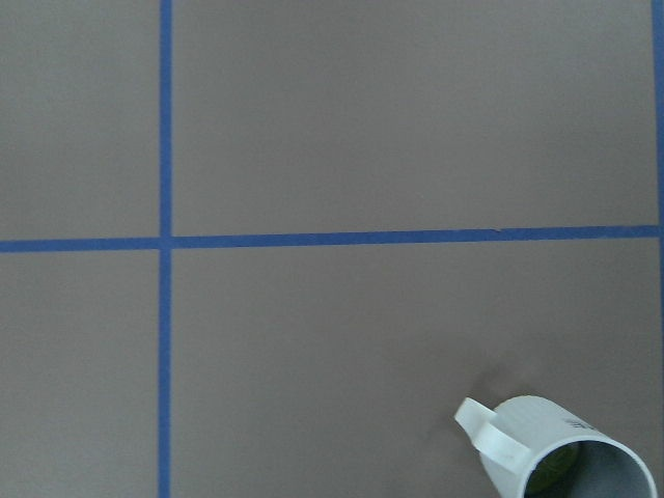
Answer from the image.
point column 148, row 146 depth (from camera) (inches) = 13.9
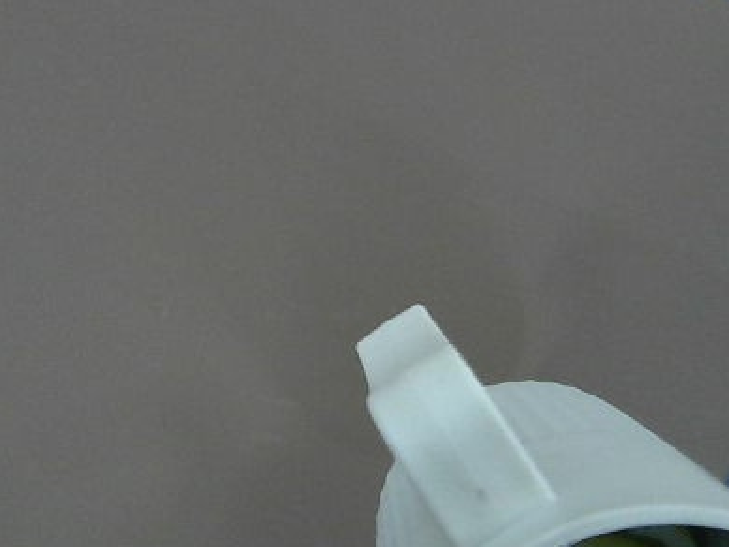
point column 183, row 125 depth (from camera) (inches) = 10.6
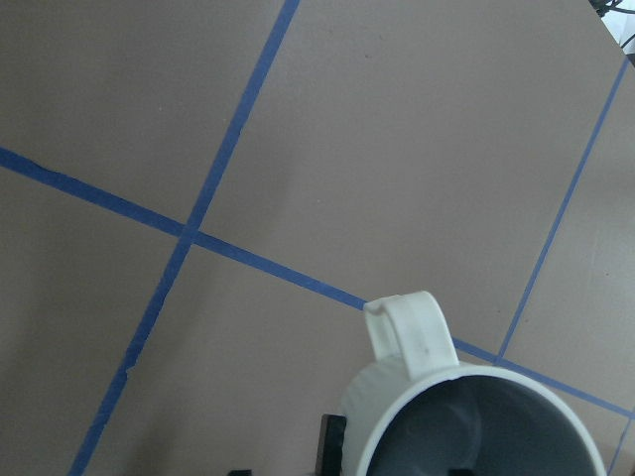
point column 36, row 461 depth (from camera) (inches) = 11.7
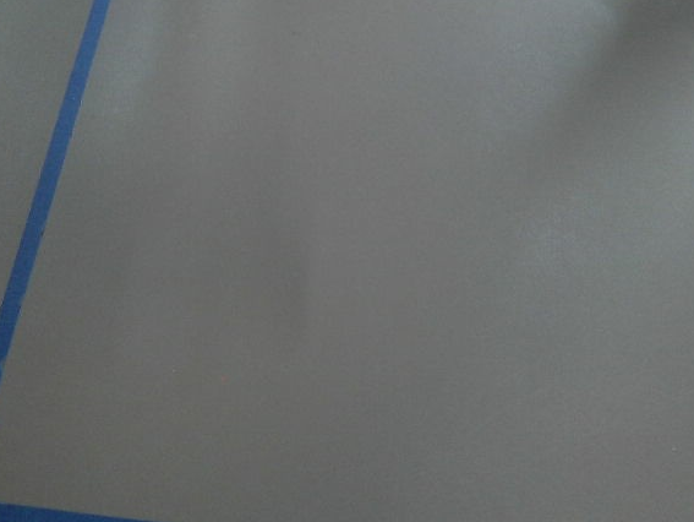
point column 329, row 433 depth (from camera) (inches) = 11.2
